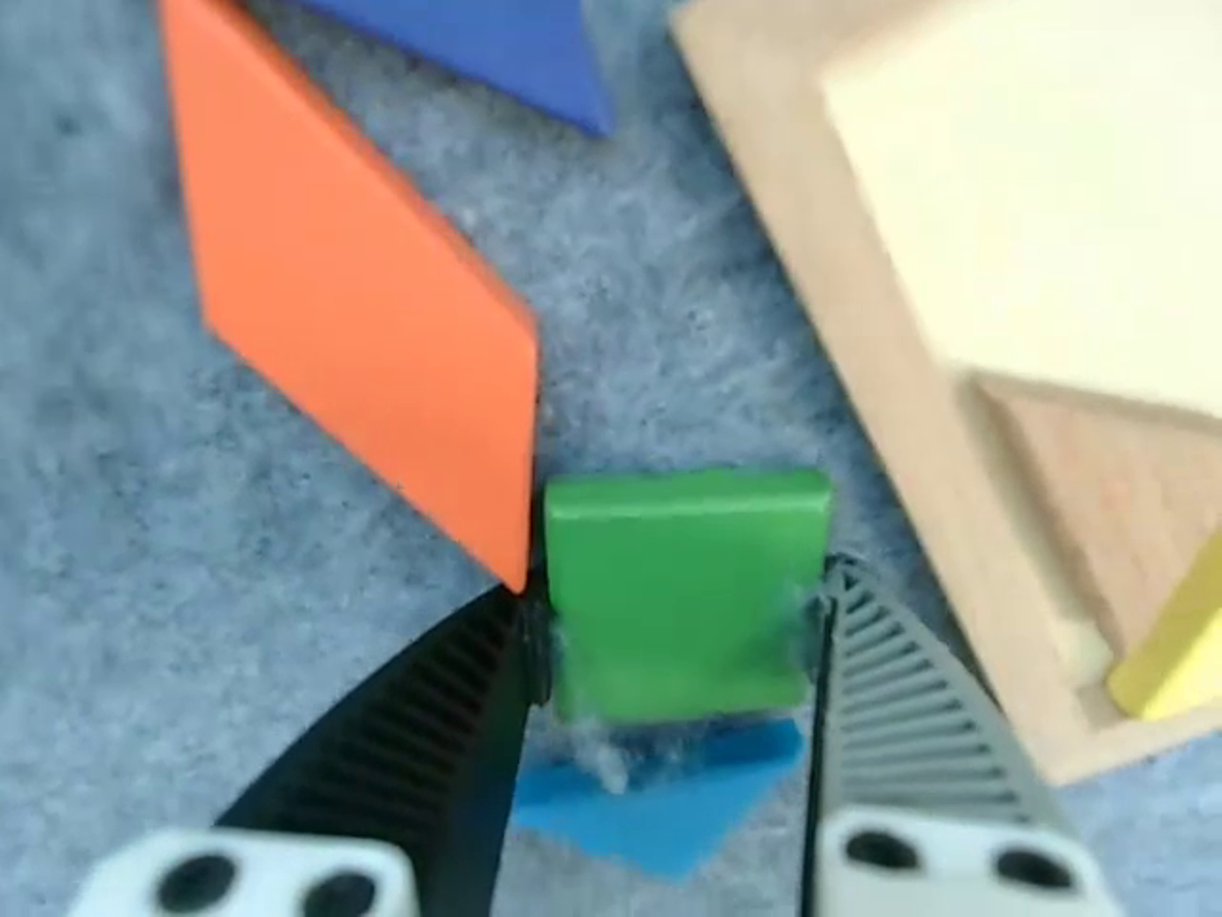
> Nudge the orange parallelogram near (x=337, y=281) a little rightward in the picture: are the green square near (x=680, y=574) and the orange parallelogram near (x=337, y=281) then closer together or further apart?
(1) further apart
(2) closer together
2
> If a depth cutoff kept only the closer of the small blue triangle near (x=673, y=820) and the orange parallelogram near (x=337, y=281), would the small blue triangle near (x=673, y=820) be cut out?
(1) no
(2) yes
2
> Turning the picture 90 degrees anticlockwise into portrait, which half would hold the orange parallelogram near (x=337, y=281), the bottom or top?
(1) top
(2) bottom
2
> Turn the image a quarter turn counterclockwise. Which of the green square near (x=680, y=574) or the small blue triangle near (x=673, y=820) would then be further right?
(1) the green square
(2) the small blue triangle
2
